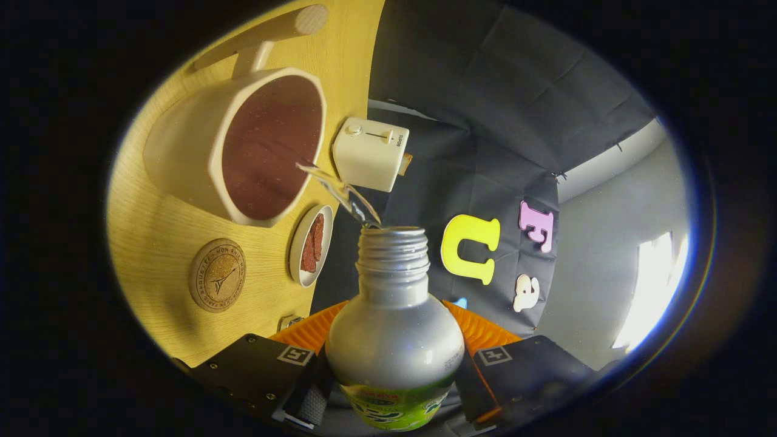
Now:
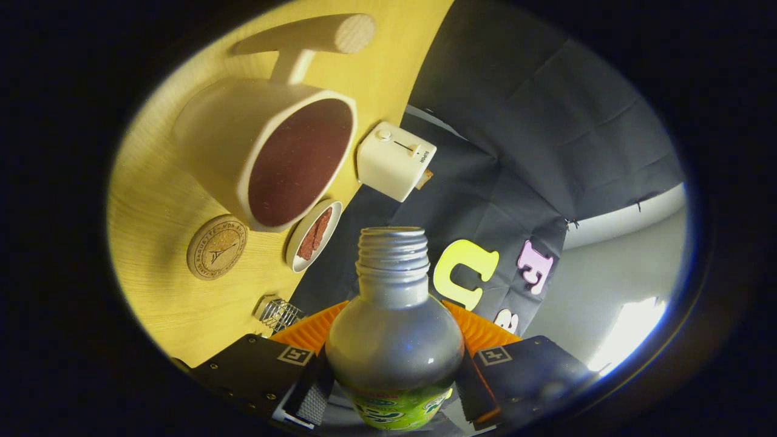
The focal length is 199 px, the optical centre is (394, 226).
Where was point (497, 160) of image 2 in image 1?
[470, 132]
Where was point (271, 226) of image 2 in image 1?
[260, 219]
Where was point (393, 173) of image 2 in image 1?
[373, 165]
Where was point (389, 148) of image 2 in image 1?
[363, 140]
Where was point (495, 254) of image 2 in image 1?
[495, 221]
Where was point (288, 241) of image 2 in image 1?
[288, 257]
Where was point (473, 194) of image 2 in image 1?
[456, 169]
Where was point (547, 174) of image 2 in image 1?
[522, 135]
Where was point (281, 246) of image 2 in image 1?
[282, 264]
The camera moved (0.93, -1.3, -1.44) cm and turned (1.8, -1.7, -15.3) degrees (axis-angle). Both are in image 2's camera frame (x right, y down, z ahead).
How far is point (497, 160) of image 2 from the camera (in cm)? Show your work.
In image 1: (470, 132)
Lens distortion: too large to triangulate
Estimated depth: about 93.9 cm
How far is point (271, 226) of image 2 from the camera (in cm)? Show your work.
In image 1: (260, 219)
Lens distortion: too large to triangulate
Estimated depth: about 8.1 cm
